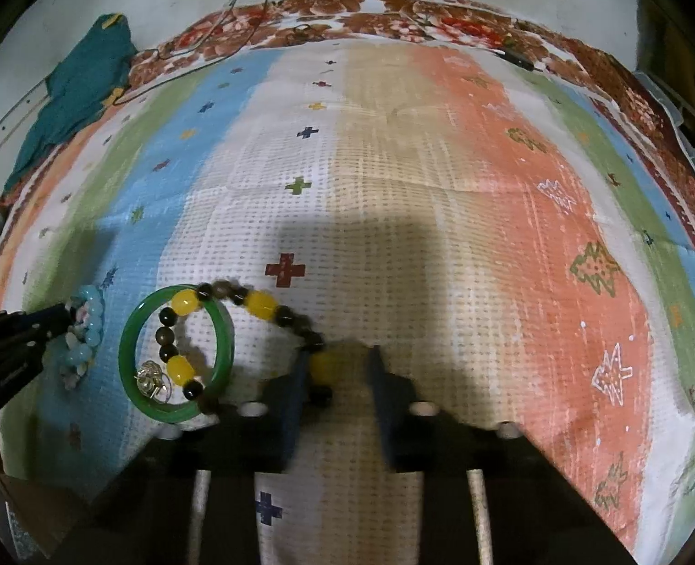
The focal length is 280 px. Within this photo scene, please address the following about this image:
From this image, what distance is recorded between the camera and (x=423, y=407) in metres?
0.077

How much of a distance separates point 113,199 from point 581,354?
0.376 metres

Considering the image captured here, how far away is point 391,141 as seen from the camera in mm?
184

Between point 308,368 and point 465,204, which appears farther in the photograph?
point 465,204

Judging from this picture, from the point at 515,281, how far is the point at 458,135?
0.131m

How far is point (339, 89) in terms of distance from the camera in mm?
239

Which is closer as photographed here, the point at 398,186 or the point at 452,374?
the point at 452,374

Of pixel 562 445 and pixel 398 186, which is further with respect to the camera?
pixel 398 186

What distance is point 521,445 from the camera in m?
0.058

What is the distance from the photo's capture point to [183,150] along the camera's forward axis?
0.682ft

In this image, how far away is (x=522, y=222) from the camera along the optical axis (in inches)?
5.73

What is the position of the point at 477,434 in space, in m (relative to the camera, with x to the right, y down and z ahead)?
(0.039, 0.044, 0.068)

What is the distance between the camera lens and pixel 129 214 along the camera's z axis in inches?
6.87

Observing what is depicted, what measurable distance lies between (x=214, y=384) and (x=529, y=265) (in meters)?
0.171

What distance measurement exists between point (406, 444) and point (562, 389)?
96 millimetres

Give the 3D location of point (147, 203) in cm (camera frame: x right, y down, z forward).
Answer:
(-15.8, -6.4, 17.7)

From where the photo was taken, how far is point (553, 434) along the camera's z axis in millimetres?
93

